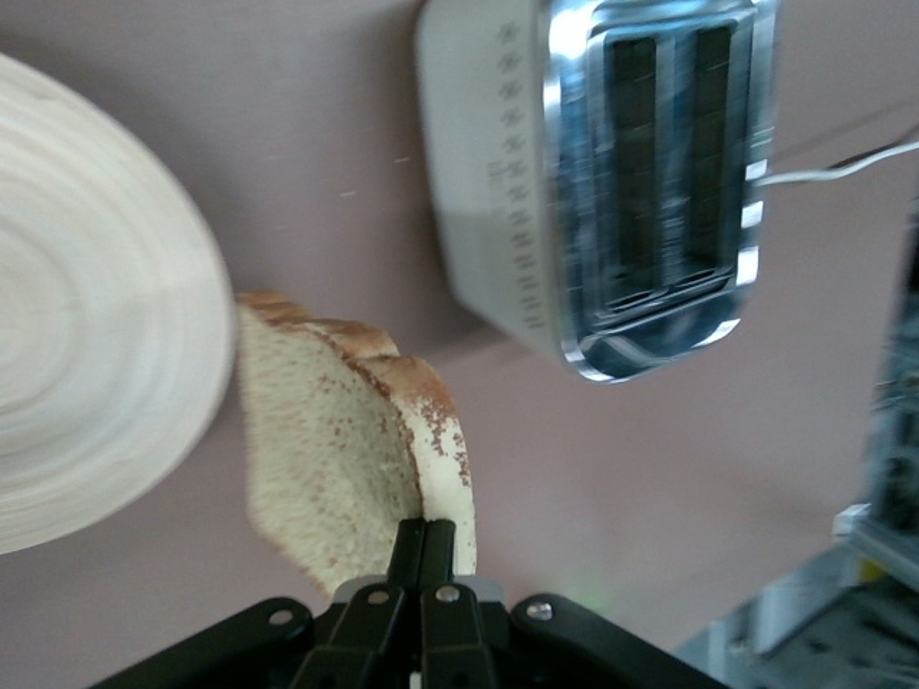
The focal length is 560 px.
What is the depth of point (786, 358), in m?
0.720
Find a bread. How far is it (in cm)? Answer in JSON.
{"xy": [355, 448], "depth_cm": 18.1}
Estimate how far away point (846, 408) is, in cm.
83.0
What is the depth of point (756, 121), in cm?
32.1
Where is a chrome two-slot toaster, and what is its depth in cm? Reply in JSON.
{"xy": [598, 132], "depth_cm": 27.7}
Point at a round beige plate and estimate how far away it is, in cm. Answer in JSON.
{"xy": [117, 305], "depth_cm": 33.5}
